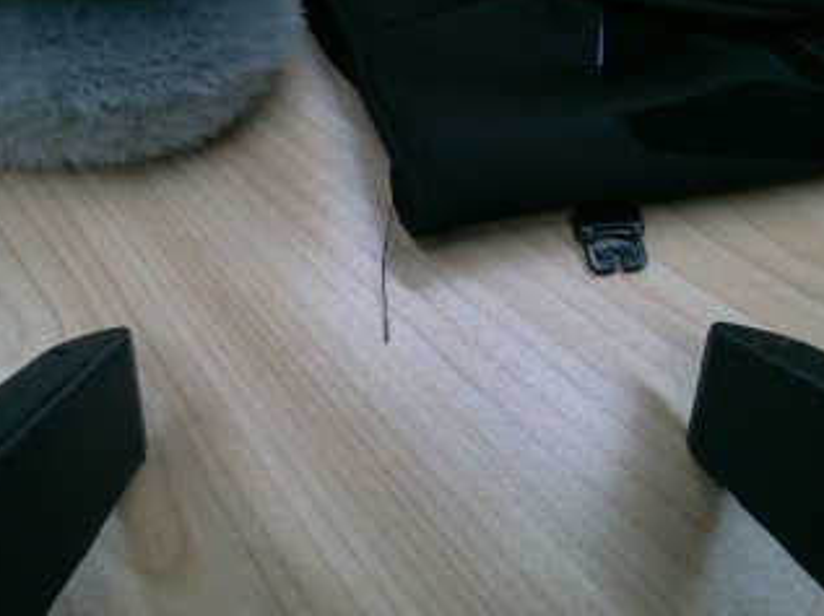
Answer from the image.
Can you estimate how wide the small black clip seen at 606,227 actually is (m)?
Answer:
around 0.012 m
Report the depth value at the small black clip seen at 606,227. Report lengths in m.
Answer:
around 0.115 m
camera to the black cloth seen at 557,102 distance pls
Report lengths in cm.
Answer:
around 11.9 cm
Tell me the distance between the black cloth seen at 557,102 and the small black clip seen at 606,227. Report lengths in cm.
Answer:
around 2.8 cm
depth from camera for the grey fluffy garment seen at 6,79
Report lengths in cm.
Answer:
around 11.2 cm
